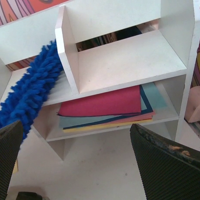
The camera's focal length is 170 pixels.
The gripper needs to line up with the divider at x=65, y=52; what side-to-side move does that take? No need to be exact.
2 centimetres to the left
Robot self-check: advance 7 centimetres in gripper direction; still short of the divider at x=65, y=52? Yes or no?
Yes
